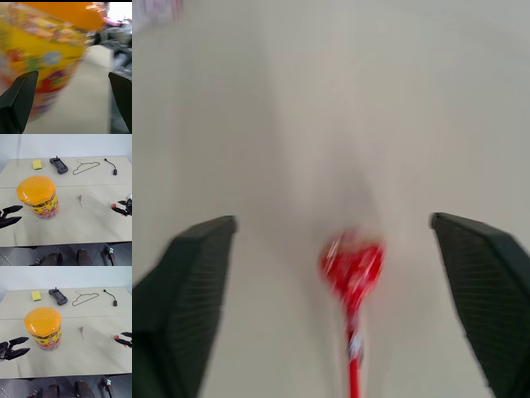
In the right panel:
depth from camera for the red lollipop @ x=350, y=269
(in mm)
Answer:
around 125 millimeters
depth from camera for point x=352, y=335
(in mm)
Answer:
around 121 millimeters
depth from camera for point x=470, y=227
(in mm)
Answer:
around 82 millimeters
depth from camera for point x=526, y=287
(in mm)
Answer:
around 63 millimeters
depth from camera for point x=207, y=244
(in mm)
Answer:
around 76 millimeters
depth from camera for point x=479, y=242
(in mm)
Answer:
around 76 millimeters
